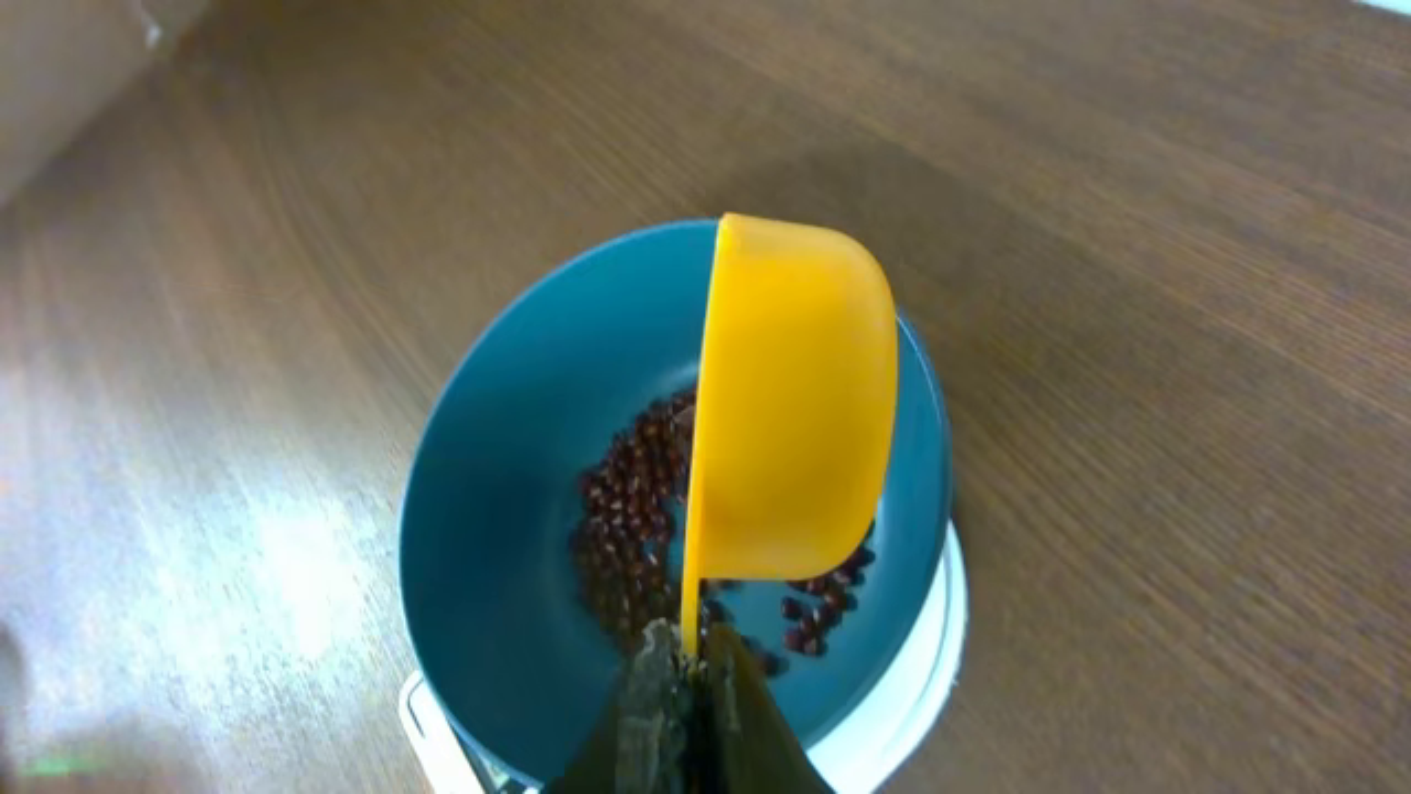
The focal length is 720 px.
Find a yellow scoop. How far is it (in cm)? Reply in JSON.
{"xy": [796, 389], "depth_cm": 10.1}
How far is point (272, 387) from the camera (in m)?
0.44
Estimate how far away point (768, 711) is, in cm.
6.8
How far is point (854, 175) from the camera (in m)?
0.34
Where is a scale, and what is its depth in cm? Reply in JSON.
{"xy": [869, 742], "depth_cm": 21.4}
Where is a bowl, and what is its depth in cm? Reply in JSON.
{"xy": [589, 349], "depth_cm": 26.8}
